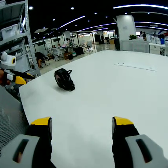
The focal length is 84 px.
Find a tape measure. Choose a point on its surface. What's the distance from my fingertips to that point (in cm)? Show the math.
Where the fingertips would meet: at (84, 117), depth ≈ 12.5 cm
Tape measure: at (64, 79), depth ≈ 33.4 cm
Forward = object depth − fingertip depth = 33.4 − 12.5 = 20.9 cm
Right of the fingertips ≈ -7.7 cm
Down from the fingertips ≈ -5.8 cm
Distance = √(forward² + right² + down²) = √(20.9² + (-7.7)² + (-5.8)²) = 23.0 cm
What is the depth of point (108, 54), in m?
0.903
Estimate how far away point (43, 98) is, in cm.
32.5
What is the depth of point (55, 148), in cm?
13.1
